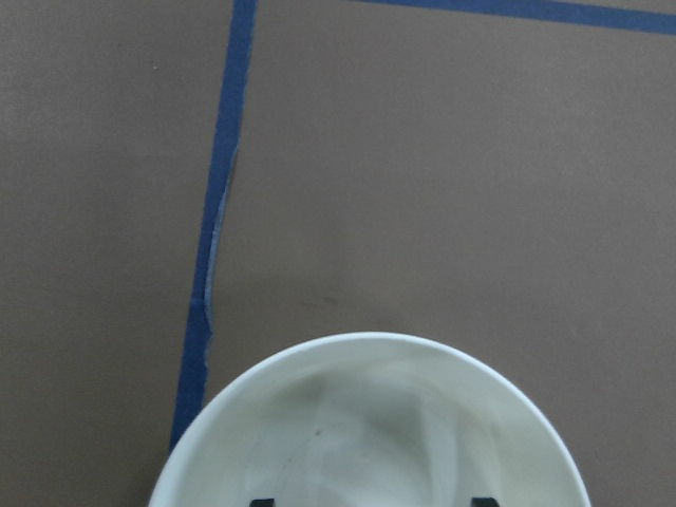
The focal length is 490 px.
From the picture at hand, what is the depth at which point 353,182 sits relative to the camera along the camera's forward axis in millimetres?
194

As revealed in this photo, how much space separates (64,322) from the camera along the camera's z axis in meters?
0.180

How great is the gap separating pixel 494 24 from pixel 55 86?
182 mm

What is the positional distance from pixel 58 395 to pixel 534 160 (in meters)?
0.202

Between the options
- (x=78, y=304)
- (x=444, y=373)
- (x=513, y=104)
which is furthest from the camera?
(x=513, y=104)

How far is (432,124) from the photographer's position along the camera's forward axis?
200 millimetres

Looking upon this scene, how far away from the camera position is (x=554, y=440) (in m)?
0.143

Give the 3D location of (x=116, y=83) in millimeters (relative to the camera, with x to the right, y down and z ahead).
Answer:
(-89, -69, 197)

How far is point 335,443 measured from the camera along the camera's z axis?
0.174 metres

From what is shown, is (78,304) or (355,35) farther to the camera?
(355,35)

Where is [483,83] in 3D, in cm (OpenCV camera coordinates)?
(6.0, -7.2, 20.4)

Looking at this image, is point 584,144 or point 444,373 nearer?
point 444,373

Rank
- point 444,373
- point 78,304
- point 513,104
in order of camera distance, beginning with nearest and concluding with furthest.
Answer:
point 444,373 → point 78,304 → point 513,104

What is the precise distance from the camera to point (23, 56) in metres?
0.197

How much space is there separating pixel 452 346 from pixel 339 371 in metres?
0.046

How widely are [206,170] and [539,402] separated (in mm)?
154

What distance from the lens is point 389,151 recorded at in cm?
19.7

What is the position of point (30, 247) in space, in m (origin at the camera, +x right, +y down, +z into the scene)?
(-0.116, -0.003, 0.184)

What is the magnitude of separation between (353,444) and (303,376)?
0.103ft

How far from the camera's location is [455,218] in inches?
7.61

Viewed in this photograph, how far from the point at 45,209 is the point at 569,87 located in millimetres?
216

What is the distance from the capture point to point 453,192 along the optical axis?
7.68 inches

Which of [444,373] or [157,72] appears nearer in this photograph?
[444,373]
